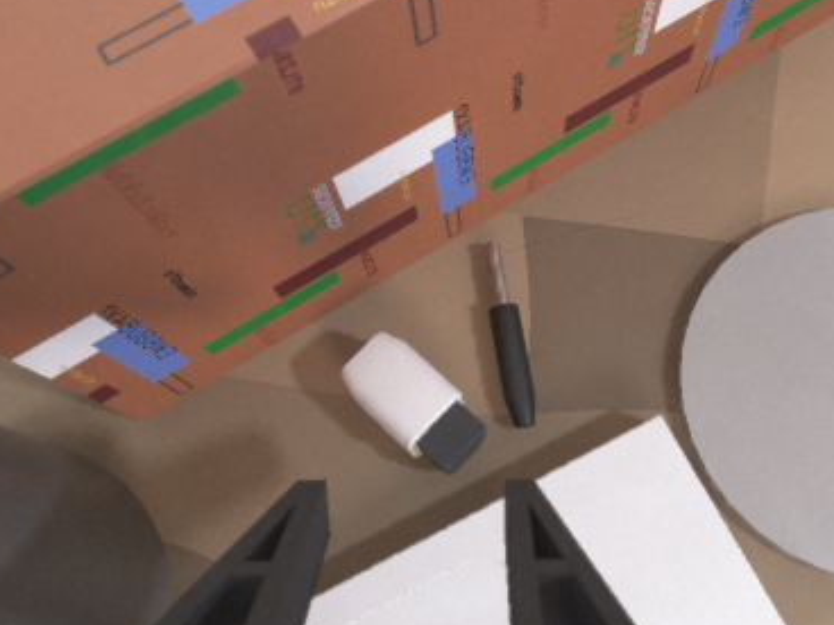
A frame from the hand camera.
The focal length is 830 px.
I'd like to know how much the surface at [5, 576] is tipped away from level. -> Around 90 deg.
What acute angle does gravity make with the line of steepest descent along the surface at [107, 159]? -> Around 1 deg.
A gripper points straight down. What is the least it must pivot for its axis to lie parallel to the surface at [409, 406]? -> Around 90 deg.
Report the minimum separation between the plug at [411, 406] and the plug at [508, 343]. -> Around 0.8 cm.
